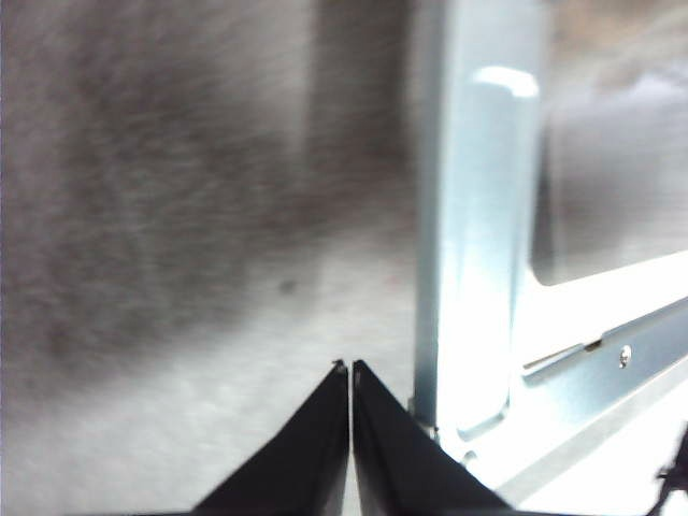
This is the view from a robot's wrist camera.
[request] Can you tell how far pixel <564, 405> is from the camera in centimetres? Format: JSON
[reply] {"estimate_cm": 17.8}
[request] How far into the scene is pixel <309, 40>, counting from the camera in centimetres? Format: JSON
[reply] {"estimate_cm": 12.9}
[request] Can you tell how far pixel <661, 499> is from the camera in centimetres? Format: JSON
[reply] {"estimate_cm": 45.1}
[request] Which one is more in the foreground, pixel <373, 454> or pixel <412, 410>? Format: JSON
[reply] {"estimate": "pixel <373, 454>"}
